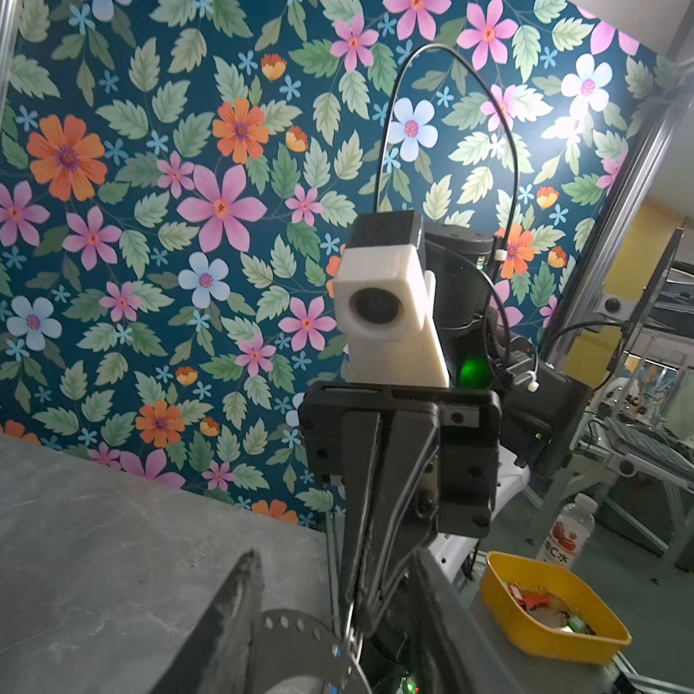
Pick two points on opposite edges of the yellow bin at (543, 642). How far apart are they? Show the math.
Physical span ≈ 26.1 cm
Edges: (482, 595), (626, 628)
Span in pixels = √((626 - 482)² + (628 - 595)²) = 148 px
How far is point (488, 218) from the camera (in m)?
0.69
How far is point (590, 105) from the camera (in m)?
0.66
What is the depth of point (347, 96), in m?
0.63
